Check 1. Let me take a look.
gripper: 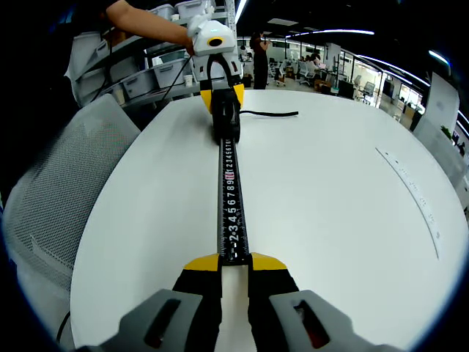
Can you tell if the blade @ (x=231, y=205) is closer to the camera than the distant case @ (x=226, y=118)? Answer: yes
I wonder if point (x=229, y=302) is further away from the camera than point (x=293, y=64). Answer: no
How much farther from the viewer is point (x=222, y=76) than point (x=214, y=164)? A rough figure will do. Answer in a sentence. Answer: Point (x=222, y=76) is 82 centimetres farther back.
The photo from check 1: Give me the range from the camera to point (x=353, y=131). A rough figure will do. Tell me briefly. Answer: About 30 centimetres.
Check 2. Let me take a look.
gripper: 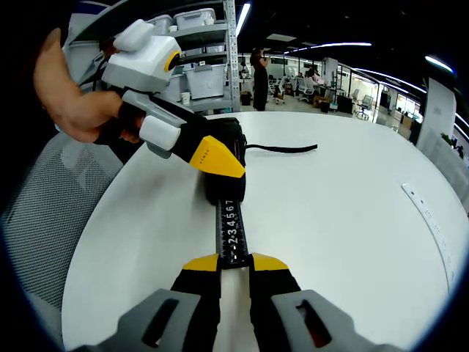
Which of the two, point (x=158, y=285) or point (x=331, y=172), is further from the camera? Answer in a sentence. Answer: That would be point (x=331, y=172).
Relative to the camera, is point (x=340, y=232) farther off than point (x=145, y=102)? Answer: yes
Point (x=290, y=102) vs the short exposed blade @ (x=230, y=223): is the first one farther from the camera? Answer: yes
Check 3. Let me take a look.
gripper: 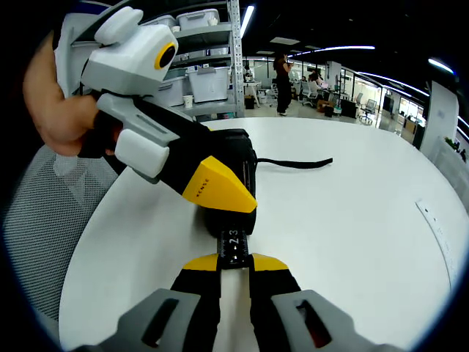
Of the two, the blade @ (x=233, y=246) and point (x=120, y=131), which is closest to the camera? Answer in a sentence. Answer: That's point (x=120, y=131).
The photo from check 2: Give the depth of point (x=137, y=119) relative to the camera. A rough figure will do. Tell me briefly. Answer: Approximately 11 centimetres.
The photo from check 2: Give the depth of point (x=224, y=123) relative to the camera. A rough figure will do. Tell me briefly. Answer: Roughly 16 centimetres.
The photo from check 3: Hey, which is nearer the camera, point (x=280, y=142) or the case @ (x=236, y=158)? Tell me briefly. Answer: The case @ (x=236, y=158), I think.
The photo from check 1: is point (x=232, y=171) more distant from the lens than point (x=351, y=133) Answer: no
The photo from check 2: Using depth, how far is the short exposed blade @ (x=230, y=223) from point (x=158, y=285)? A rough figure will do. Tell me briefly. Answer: Close to 9 centimetres.
